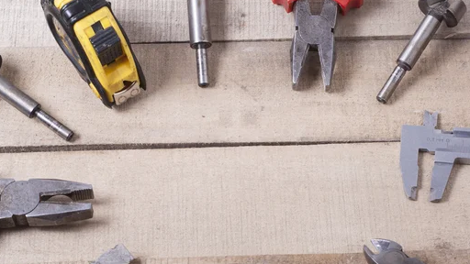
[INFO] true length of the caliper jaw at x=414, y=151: 2in.
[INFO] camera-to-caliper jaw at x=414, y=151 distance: 32in.
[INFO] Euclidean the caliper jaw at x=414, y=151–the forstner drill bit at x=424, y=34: 4in.
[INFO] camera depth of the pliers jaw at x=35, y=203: 31in.
